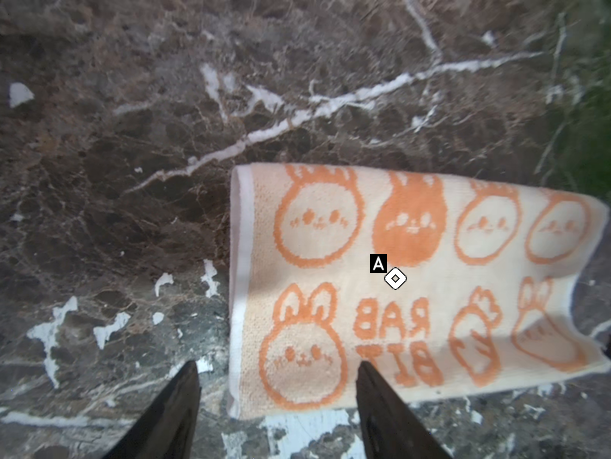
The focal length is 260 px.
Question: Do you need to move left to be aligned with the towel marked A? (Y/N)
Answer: N

